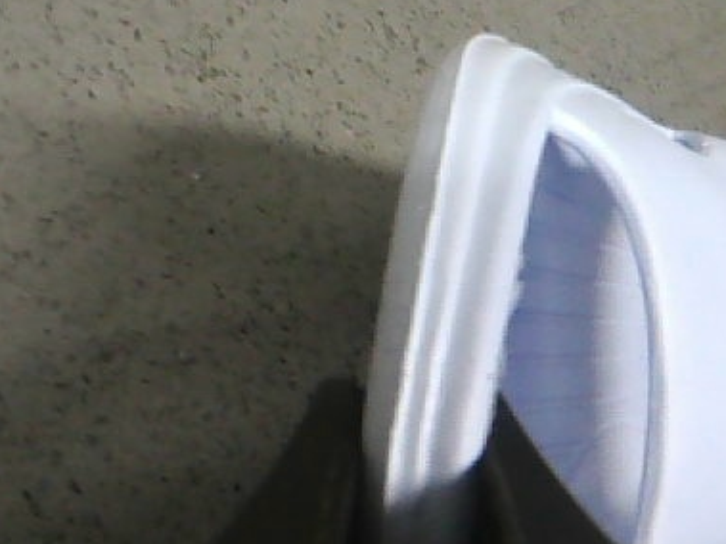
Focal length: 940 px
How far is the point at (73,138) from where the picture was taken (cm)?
23.2 cm
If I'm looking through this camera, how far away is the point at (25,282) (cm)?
21.5 cm
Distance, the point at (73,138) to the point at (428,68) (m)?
0.137 m
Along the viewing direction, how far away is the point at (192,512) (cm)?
22.3 cm
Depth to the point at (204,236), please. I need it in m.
0.247 m
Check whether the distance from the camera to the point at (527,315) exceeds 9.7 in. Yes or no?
no
